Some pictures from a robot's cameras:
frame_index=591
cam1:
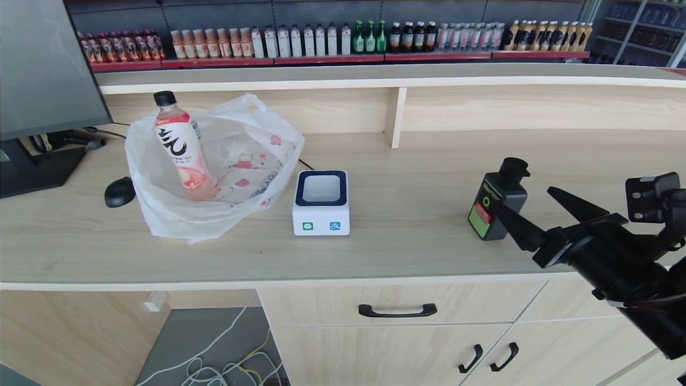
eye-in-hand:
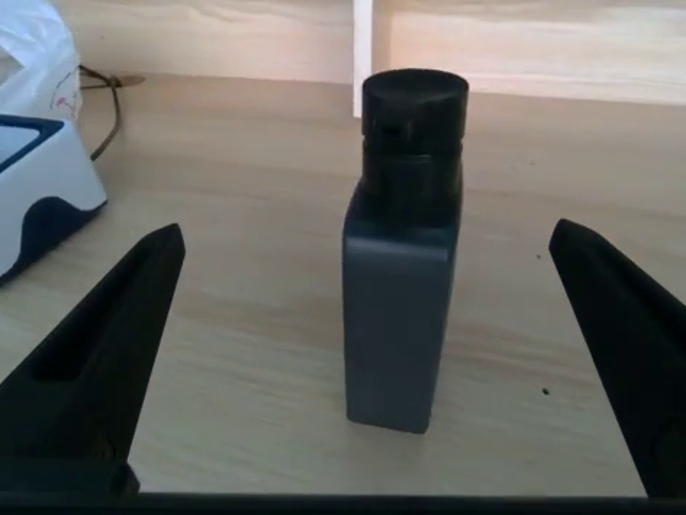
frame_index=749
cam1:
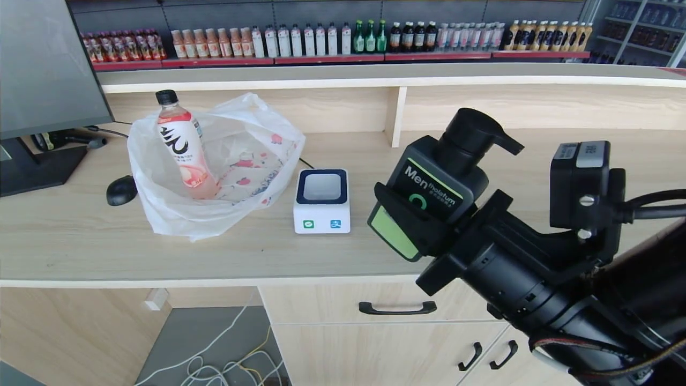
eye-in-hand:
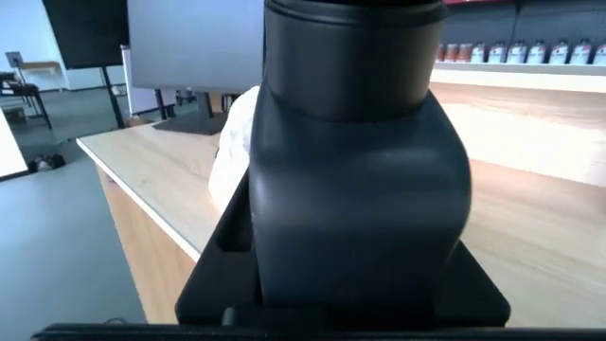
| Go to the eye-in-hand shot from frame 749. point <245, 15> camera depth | 31.5 in |
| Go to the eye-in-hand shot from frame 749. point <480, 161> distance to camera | 23.4 in |
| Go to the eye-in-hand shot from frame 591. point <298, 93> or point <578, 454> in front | point <578, 454> |
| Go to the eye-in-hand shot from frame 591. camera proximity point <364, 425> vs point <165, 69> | point <364, 425> |
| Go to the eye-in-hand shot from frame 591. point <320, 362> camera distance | 9.6 in |
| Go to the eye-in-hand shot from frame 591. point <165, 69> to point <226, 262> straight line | 17.5 in |
